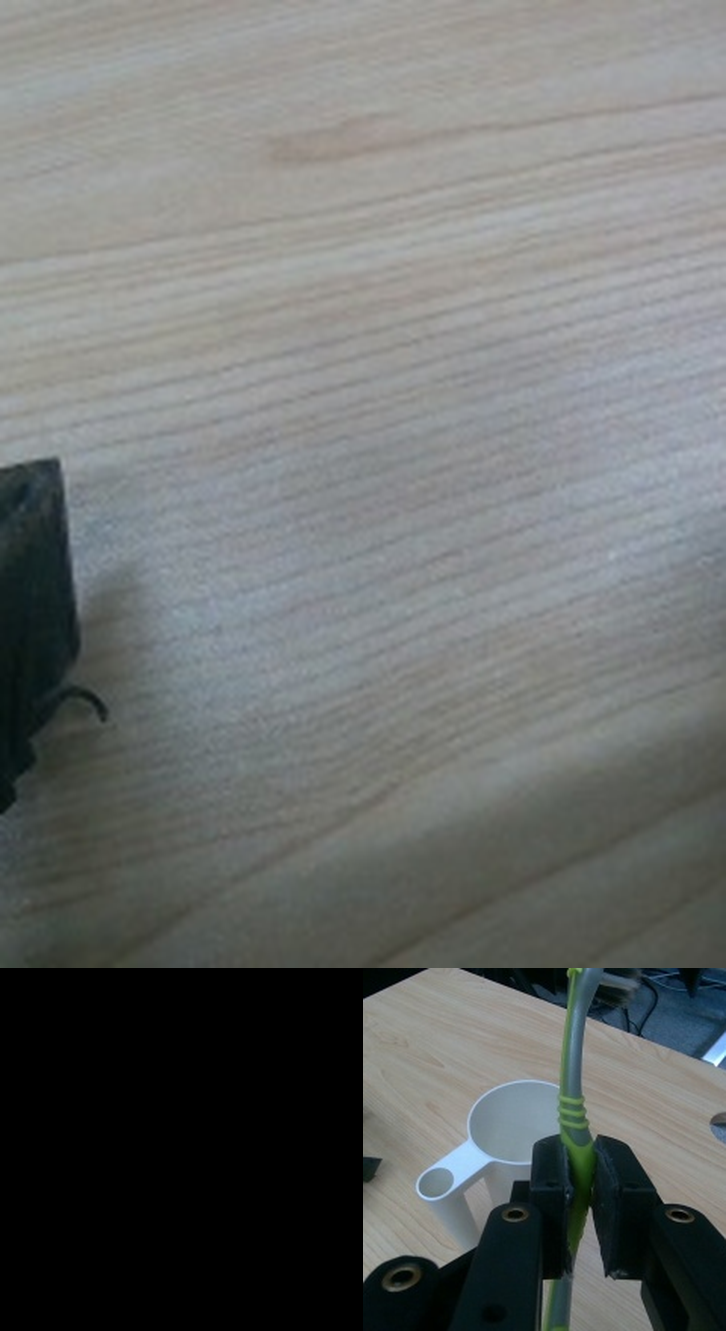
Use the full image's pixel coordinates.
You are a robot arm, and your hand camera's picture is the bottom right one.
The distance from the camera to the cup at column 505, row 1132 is 254 mm.
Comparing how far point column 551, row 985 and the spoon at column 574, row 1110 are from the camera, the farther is point column 551, row 985.
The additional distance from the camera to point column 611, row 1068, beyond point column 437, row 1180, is 202 mm.
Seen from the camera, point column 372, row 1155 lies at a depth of 328 mm.
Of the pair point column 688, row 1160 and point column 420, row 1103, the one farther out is point column 420, row 1103.
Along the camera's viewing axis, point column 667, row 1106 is 348 mm out.
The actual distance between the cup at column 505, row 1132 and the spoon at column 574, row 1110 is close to 166 mm.
